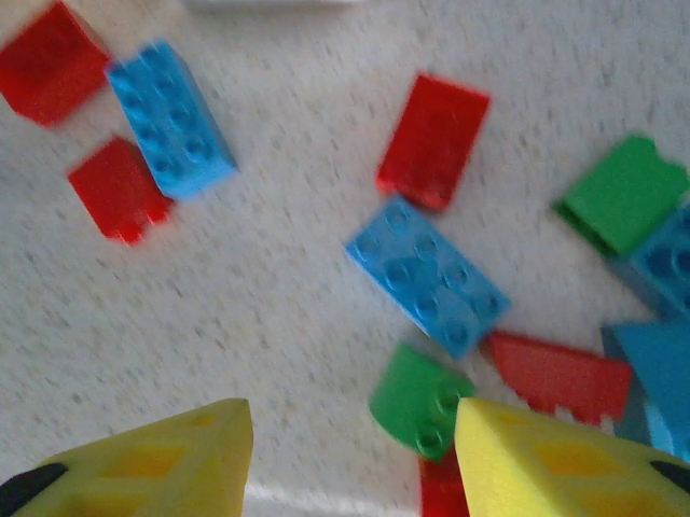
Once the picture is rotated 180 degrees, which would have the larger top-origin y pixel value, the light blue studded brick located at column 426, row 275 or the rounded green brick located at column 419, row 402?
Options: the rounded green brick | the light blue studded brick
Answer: the light blue studded brick
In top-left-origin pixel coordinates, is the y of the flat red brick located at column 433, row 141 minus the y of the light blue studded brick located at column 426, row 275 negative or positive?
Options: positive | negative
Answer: negative
